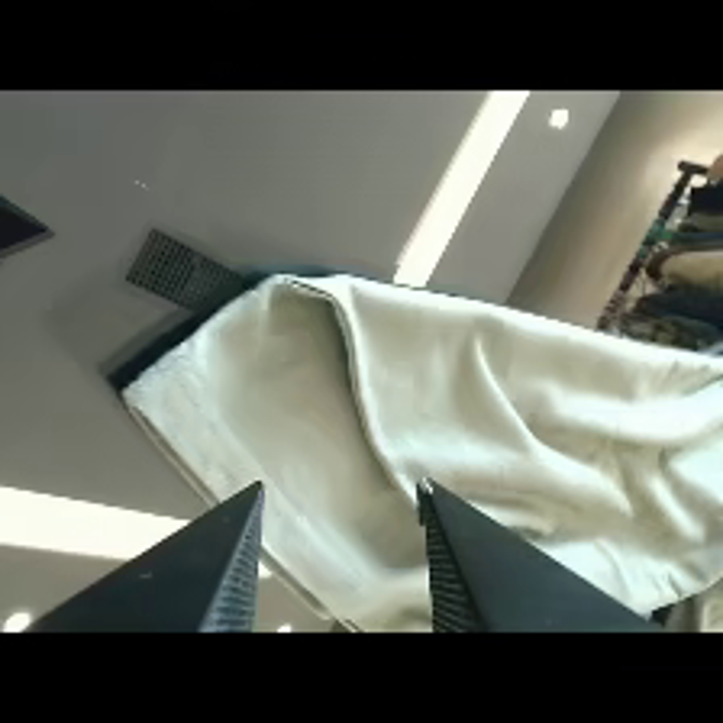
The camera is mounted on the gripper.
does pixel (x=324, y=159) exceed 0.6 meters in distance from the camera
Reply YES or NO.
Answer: NO
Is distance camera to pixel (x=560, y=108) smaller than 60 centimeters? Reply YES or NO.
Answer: YES
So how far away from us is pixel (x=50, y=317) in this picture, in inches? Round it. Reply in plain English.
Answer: Pixel (x=50, y=317) is at a depth of 9 inches.
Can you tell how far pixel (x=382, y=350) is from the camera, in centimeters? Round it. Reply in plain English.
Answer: From the viewpoint of this photo, pixel (x=382, y=350) is 30 centimeters away.
